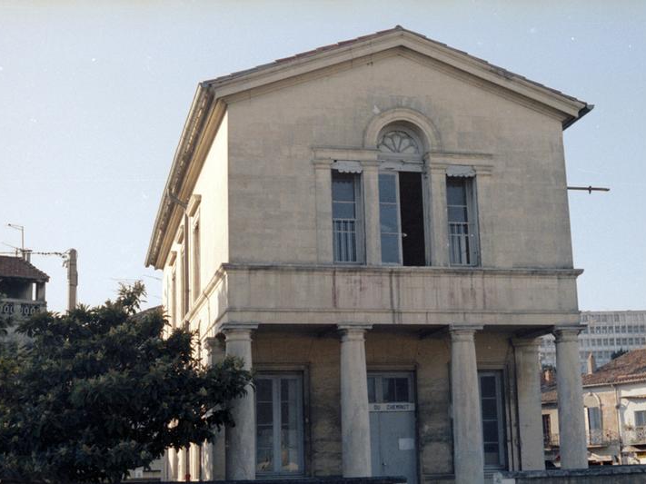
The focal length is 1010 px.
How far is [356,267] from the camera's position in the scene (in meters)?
23.1

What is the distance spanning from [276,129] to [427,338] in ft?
21.9

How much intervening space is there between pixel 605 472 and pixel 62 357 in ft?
37.7

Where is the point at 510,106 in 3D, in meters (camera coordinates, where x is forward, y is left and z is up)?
(25.51, -4.70, 3.40)

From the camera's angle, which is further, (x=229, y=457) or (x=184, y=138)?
(x=184, y=138)

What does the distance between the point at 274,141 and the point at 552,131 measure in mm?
7237

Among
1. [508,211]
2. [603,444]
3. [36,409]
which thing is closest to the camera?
[36,409]

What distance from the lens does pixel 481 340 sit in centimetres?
2664

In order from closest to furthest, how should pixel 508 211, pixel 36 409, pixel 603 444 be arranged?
pixel 36 409
pixel 508 211
pixel 603 444

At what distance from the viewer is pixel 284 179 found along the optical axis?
23.6m

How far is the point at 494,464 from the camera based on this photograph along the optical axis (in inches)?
1041

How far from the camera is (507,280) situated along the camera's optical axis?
79.2 feet

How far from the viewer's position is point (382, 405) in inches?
1025

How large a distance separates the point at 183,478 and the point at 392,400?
10.2 metres

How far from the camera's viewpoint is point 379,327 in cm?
2462

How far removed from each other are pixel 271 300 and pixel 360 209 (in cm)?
327

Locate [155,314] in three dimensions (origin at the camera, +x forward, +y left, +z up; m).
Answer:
(22.58, 3.73, -1.62)

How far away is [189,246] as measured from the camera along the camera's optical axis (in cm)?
3067

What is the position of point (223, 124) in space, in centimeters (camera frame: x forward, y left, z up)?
(2408, 236, 279)

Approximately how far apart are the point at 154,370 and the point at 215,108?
6972 mm

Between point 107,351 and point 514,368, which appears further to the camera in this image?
point 514,368

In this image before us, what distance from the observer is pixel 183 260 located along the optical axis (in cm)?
3356
